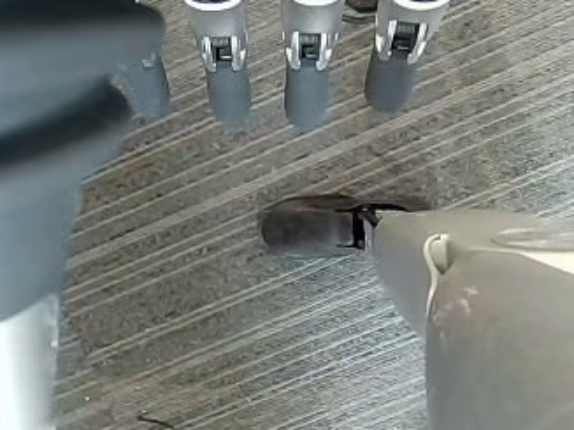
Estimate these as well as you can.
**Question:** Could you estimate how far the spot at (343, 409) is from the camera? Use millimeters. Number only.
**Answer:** 622

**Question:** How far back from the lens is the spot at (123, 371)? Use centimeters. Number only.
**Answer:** 61.5

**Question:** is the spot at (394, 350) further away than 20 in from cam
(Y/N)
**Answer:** Y

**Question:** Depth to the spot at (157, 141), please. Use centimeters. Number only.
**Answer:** 58.8

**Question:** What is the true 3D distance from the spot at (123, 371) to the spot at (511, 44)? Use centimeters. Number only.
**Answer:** 54.6

